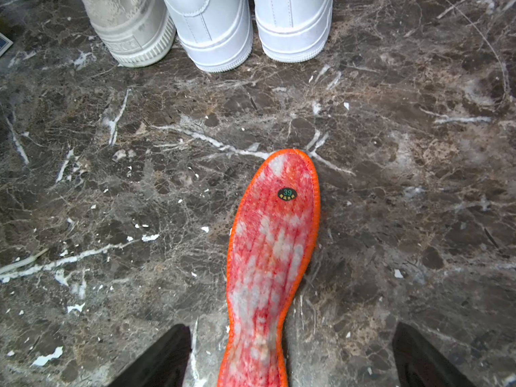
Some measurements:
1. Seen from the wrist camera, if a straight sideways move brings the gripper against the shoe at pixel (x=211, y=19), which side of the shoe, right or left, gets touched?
Right
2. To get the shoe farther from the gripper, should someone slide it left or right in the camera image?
Left
